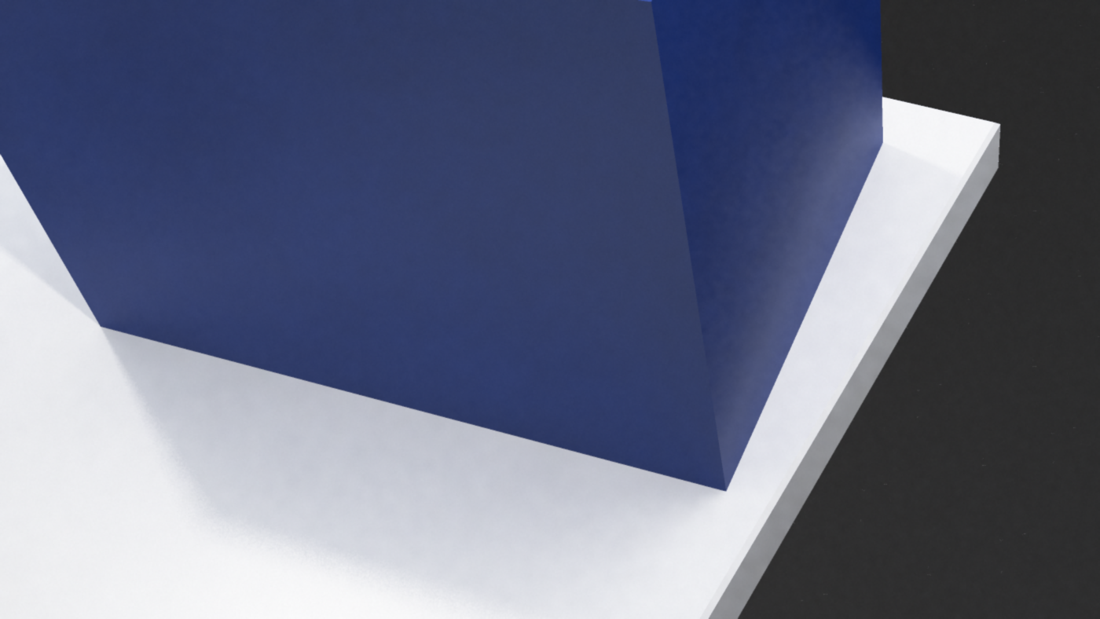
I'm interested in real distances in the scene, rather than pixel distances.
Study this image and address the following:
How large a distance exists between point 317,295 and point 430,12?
172mm

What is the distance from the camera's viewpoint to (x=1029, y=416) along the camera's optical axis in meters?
1.643

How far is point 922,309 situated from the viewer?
177.5 centimetres

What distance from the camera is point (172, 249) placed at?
59.9 centimetres

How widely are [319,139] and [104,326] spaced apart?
220 mm

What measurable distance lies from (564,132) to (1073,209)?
1.532 meters

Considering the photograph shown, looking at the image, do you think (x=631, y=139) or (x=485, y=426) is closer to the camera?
(x=631, y=139)

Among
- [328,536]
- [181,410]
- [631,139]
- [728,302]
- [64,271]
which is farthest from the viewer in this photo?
[64,271]

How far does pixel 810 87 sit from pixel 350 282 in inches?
7.26

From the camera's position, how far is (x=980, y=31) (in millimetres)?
2102

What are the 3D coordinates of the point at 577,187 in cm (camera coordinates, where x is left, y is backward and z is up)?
(-0.8, -46.6, 3.8)

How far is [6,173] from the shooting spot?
2.520 ft

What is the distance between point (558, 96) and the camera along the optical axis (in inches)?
17.30

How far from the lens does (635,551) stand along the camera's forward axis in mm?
544

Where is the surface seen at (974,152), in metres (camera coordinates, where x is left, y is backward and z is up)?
(-0.185, -0.654, 0.068)

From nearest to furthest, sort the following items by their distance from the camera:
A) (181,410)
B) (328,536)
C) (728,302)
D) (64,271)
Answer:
(728,302) < (328,536) < (181,410) < (64,271)

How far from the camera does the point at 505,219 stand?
493mm

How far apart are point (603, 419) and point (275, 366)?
0.516ft

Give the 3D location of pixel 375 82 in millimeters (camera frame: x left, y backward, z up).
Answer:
(54, -470, 71)

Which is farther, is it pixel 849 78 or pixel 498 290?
pixel 849 78

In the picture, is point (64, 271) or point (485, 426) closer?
point (485, 426)

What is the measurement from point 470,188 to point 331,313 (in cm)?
11.8

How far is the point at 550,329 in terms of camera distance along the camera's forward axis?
0.528 m
